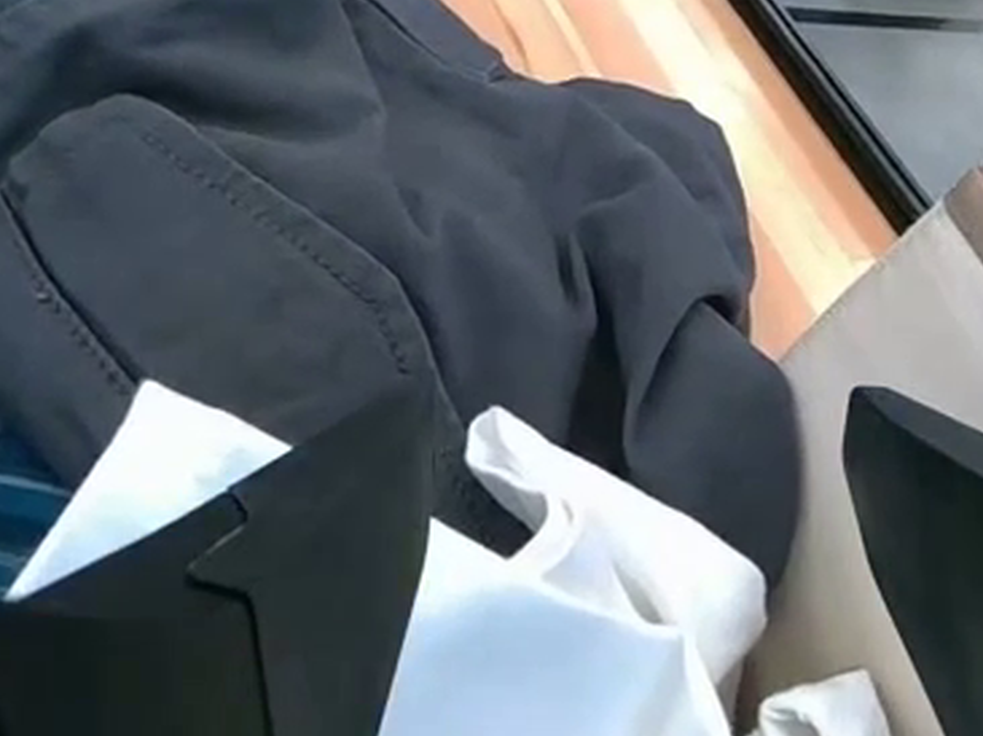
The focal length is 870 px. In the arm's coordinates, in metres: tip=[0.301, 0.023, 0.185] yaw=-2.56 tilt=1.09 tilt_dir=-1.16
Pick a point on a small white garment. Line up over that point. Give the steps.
Small white garment: pixel (578, 637)
Where the gripper would land: (538, 577)
Gap right in the image ≈ 0.009 m
Gap up in the image ≈ -0.007 m
Image right, in the arm's axes = (cos(yaw), sin(yaw)) = (cos(-2.56), sin(-2.56)) = (-0.836, -0.549)
Image up, in the arm's axes = (-sin(yaw), cos(yaw)) = (0.549, -0.836)
Move = gap right * image right + gap up * image up = 0.009 * (-0.836, -0.549) + (-0.007) * (0.549, -0.836) = (-0.011, 0.001) m
Goal = tip + move = (0.301, 0.023) + (-0.011, 0.001) = (0.290, 0.024) m
Distance to move = sqrt((-0.011)^2 + 0.001^2) = 0.011 m
Lined up to begin with (within 0.02 m)? 0.011 < 0.02, so yes
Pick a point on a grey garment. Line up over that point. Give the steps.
Grey garment: pixel (226, 189)
Where the gripper would land: (538, 577)
Gap right in the image ≈ -0.071 m
Gap up in the image ≈ 0.079 m
Image right, in the arm's axes = (cos(yaw), sin(yaw)) = (cos(-2.56), sin(-2.56)) = (-0.836, -0.549)
Image up, in the arm's axes = (-sin(yaw), cos(yaw)) = (0.549, -0.836)
Move = gap right * image right + gap up * image up = -0.071 * (-0.836, -0.549) + 0.079 * (0.549, -0.836) = (0.103, -0.027) m
Goal = tip + move = (0.301, 0.023) + (0.103, -0.027) = (0.404, -0.004) m
Distance to move = sqrt(0.103^2 + (-0.027)^2) = 0.106 m
Lined up to begin with (within 0.02 m)? 0.106 >= 0.02, so no
